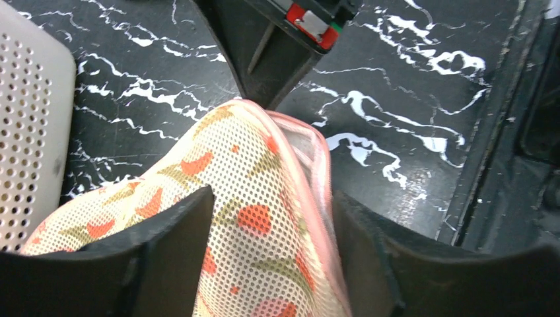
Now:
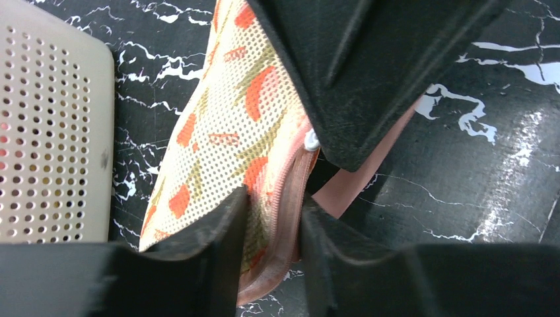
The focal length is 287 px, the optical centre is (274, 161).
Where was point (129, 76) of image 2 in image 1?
[89, 87]
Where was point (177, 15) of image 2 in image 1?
[151, 41]
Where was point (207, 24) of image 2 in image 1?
[183, 56]
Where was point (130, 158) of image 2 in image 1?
[80, 170]
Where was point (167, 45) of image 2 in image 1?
[137, 66]
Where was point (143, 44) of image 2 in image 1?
[110, 59]
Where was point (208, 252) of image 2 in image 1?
on the gripper
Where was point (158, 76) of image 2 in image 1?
[123, 93]
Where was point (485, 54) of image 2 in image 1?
[402, 125]
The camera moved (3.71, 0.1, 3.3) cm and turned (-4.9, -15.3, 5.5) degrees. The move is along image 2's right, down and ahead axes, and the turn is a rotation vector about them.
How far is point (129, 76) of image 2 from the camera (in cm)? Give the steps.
In image 1: (89, 87)
Lens distortion: small
Without the rotation = (89, 87) rotated by (4.9, 15.3, -5.5) degrees = (174, 84)
Parallax in x = 174 - 129 = 45 px
Pixels from centre = 174 - 274 = -100 px
Depth = (focal length * move right - pixels from centre * move ahead) / parallax = (287 * 3.71 - (-100) * 3.3) / 45 = (1064.77 - (-330)) / 45 = 1394.77 / 45 = 31.0 cm
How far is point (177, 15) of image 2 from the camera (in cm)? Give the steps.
In image 1: (151, 41)
Lens distortion: small
Without the rotation = (151, 41) rotated by (4.9, 15.3, -5.5) degrees = (220, 30)
Parallax in x = 220 - 177 = 43 px
Pixels from centre = 220 - 274 = -54 px
Depth = (focal length * move right - pixels from centre * move ahead) / parallax = (287 * 3.71 - (-54) * 3.3) / 43 = (1064.77 - (-178.2)) / 43 = 1242.97 / 43 = 28.9 cm
